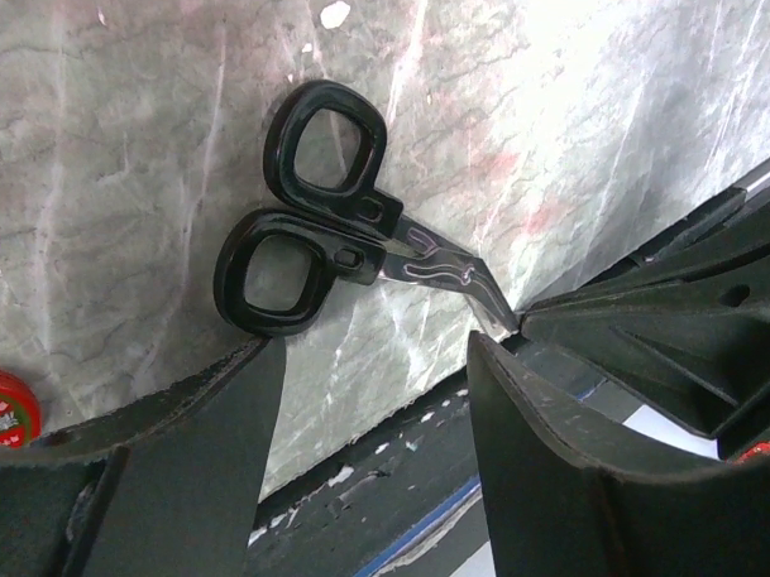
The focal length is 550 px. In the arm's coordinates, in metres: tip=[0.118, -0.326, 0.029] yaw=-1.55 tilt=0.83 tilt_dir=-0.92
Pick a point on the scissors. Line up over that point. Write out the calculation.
Scissors: at (367, 245)
Where the gripper would land: (331, 315)
Offset right in the picture ≈ 0.007 m
Offset up in the picture ≈ 0.023 m
Picture right, in the arm's axes = (cos(yaw), sin(yaw)) = (cos(-1.55), sin(-1.55)) = (0.021, -1.000)
Picture up, in the arm's axes = (-sin(yaw), cos(yaw)) = (1.000, 0.021)
Move = offset right · picture right + offset up · picture up = 0.007 · (0.021, -1.000) + 0.023 · (1.000, 0.021) = (0.023, -0.007) m
New position = tip + move = (0.118, -0.326) + (0.023, -0.007) = (0.141, -0.333) m
Distance to move = √(0.023² + (-0.007)²) = 0.024 m
Lined up before the move (within 0.02 m)? 0.024 ≥ 0.02, so no
